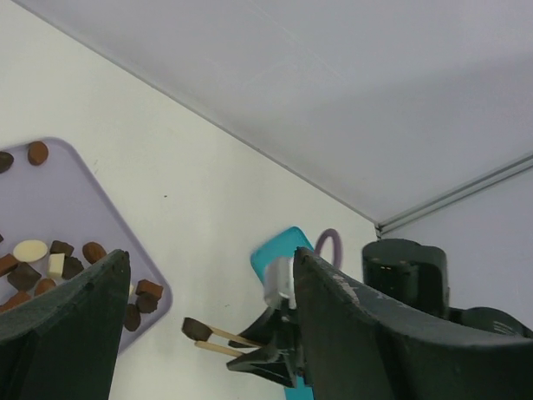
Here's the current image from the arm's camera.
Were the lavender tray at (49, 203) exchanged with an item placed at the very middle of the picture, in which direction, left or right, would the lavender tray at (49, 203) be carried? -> right
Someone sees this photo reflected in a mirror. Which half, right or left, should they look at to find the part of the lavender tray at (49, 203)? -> right
